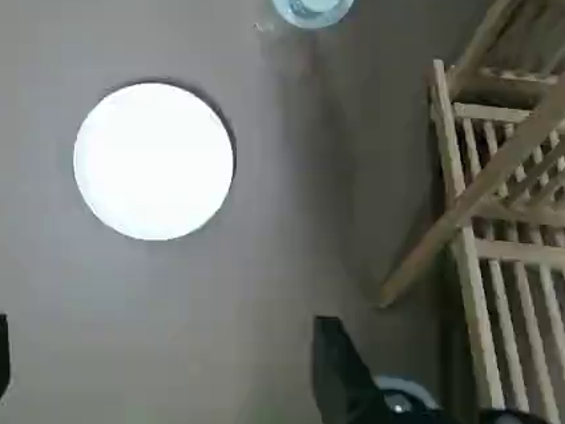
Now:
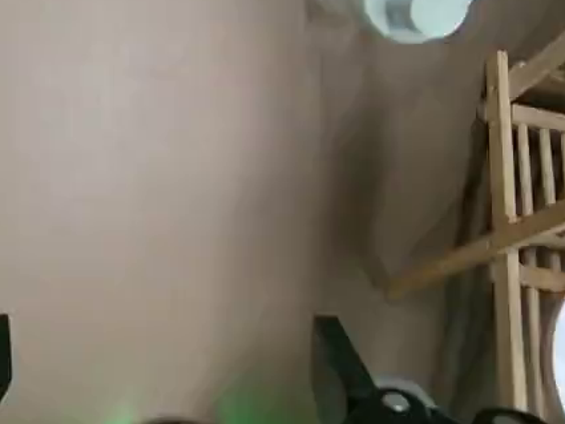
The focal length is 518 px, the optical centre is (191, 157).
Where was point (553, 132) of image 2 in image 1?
[497, 123]
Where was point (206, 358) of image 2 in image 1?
[213, 388]
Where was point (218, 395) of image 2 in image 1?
out of view
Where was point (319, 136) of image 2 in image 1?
[289, 153]
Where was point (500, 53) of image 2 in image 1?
[436, 61]
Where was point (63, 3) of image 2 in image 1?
[53, 59]
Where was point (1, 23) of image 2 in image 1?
[3, 81]
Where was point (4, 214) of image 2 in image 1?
[12, 255]
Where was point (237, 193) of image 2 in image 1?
[221, 215]
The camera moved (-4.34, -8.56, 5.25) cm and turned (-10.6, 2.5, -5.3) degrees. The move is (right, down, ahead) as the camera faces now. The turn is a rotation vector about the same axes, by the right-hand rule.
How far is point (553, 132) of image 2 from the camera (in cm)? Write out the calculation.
In image 1: (497, 123)
Lens distortion: small
Without the rotation = (497, 123) rotated by (10.6, -2.5, 5.3) degrees = (480, 54)
Shift in y = 54 - 132 = -78 px
Pixels from centre = 54 - 157 = -103 px
Depth = (focal length * move down - pixels from centre * move ahead) / shift = (518 * (-8.56) - (-103) * 5.25) / (-78) = (-4434.08 - (-540.75)) / (-78) = -3893.33 / (-78) = 49.9 cm
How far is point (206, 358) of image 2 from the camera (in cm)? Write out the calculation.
In image 1: (213, 388)
Lens distortion: small
Without the rotation = (213, 388) rotated by (10.6, -2.5, 5.3) degrees = (174, 281)
Shift in y = 281 - 358 = -77 px
Pixels from centre = 281 - 157 = 124 px
Depth = (focal length * move down - pixels from centre * move ahead) / shift = (518 * (-8.56) - 124 * 5.25) / (-77) = (-4434.08 - 651) / (-77) = -5085.08 / (-77) = 66.0 cm
